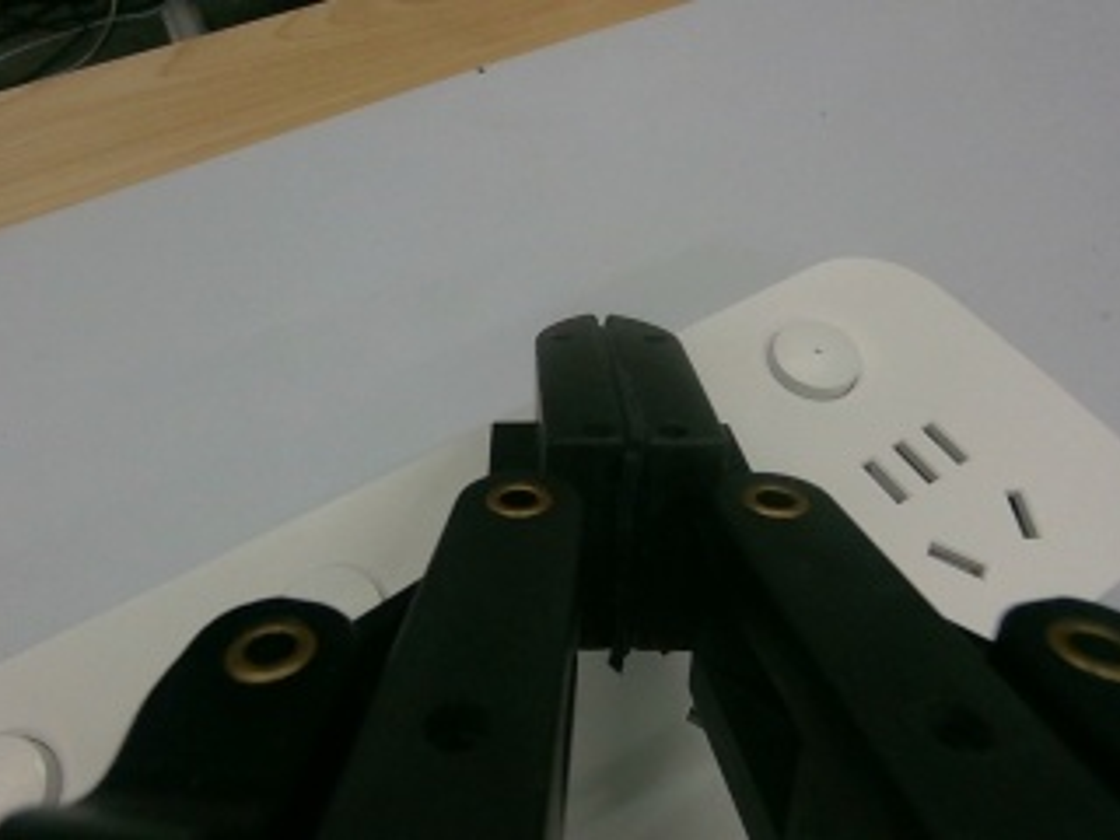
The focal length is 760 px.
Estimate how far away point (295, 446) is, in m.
0.153
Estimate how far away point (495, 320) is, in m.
0.172
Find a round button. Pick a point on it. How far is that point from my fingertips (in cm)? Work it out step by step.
Where the fingertips would meet: at (614, 434), depth ≈ 11.2 cm
Round button: at (817, 358), depth ≈ 12.4 cm
Forward = object depth - fingertip depth = 12.4 - 11.2 = 1.2 cm
Right of the fingertips ≈ 3.4 cm
Down from the fingertips ≈ -1.2 cm
Distance = √(forward² + right² + down²) = √(1.2² + 3.4² + (-1.2)²) = 3.8 cm
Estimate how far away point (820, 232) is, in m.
0.190
